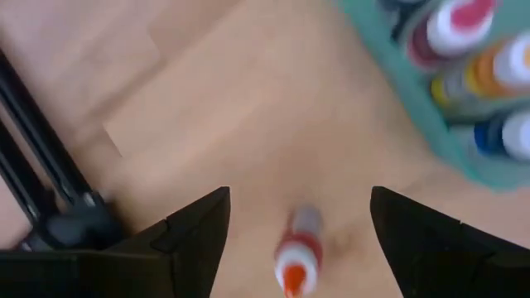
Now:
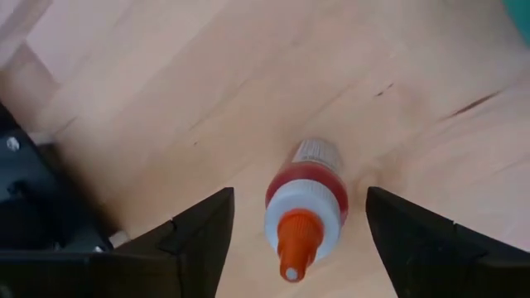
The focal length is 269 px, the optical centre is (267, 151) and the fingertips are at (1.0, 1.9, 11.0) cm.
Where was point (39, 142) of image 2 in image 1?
[105, 201]
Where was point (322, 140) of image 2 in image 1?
[309, 209]
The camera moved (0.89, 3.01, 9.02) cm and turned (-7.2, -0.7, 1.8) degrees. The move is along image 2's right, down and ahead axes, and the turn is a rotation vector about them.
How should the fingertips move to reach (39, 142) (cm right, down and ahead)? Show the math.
In image 1: (105, 201)
Lens distortion: small
With the camera's turn undone = (105, 201) rotated by (7.2, 0.7, -1.8) degrees = (113, 171)
Shift in x = 113 - 39 = 74 px
Pixels from centre = 113 - 267 = -154 px
Depth = (focal length * move right - pixels from centre * move ahead) / shift = (269 * 0.89 - (-154) * 9.02) / 74 = (239.41 - (-1389.08)) / 74 = 1628.49 / 74 = 22.0 cm
Right of the camera: about -18.9 cm
Down from the camera: about -0.8 cm
From the fingertips = (right, down, depth) - fingertips = (-18.9, -0.8, 22.0) - (1.0, 1.9, 11.0) = (-19.9, -2.7, 11.0) cm
Between the fingers? no
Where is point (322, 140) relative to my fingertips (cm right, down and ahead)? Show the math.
In image 1: (309, 209)
Lens distortion: small
With the camera's turn undone = (309, 209) rotated by (7.2, 0.7, -1.8) degrees = (313, 173)
Shift in y = 173 - 140 = 33 px
Pixels from centre = 173 - 151 = 22 px
Depth = (focal length * move down - pixels from centre * move ahead) / shift = (269 * 3.01 - 22 * 9.02) / 33 = (809.69 - 198.44) / 33 = 611.25 / 33 = 18.5 cm
Right of the camera = (x - centre x) * depth / focal length = (322 - 267) * 18.5 / 269 = 3.8 cm
Down from the camera = (y - centre y) * depth / focal length = (140 - 151) * 18.5 / 269 = -0.8 cm
From the fingertips = (right, down, depth) - fingertips = (3.8, -0.8, 18.5) - (1.0, 1.9, 11.0) = (2.8, -2.7, 7.5) cm
Between the fingers? no
